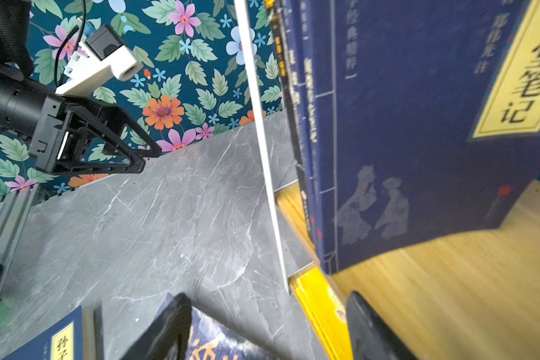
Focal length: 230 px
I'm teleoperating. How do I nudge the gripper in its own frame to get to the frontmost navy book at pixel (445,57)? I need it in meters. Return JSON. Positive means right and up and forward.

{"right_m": 0.078, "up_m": 0.084, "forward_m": 0.047}

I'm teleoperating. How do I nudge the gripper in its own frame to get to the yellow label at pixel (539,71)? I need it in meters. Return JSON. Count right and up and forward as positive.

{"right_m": 0.123, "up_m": 0.078, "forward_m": 0.048}

